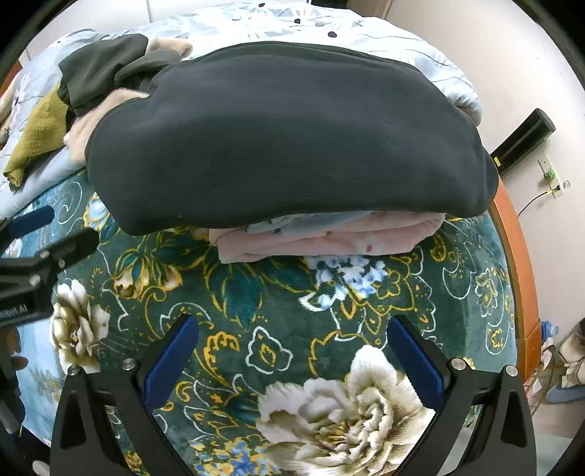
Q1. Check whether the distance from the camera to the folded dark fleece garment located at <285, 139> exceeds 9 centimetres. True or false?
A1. True.

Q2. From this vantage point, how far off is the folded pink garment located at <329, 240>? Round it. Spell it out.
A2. Twenty-three centimetres.

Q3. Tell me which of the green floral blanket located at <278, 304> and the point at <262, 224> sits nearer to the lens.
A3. The point at <262, 224>.

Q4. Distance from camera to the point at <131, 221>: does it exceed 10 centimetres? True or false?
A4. True.

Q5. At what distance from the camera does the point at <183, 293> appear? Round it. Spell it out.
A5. Twenty-two centimetres.

